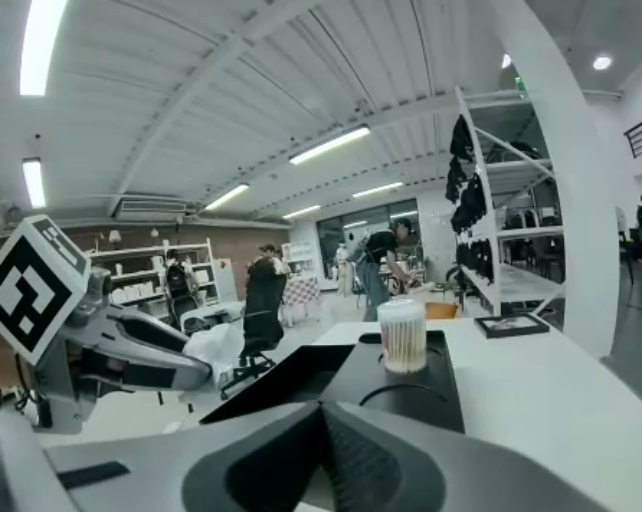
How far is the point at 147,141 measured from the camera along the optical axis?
2.095m

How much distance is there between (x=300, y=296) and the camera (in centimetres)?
379.9

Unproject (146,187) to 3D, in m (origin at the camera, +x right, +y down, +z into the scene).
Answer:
(-3.166, -1.370, 3.383)

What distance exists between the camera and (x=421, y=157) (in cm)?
443.9

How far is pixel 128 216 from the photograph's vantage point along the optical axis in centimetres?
362.2

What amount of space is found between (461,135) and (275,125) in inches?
97.17

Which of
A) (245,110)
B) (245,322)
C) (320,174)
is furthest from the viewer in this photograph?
(320,174)

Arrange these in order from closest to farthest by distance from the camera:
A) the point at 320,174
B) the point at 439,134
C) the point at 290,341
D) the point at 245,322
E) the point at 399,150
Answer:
1. the point at 245,322
2. the point at 290,341
3. the point at 439,134
4. the point at 399,150
5. the point at 320,174

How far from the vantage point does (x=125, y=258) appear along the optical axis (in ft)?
11.062

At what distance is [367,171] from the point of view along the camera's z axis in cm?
495.5

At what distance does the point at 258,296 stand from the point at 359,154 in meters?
3.438

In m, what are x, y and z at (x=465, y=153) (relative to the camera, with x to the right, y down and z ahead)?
(1.063, -0.807, 1.424)

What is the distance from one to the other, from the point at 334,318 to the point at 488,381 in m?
3.739

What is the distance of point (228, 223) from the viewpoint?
5.022 meters

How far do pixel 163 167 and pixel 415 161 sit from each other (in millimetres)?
4795

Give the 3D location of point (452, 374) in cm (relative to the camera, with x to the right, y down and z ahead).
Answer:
(13.8, 11.8, 18.2)

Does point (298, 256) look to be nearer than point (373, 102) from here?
No

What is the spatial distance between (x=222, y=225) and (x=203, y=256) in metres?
0.871

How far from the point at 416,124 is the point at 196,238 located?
4869 mm

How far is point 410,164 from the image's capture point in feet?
14.897

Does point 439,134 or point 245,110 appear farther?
point 439,134

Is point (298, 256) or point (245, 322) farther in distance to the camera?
point (298, 256)

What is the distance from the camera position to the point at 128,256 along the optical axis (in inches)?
133.20
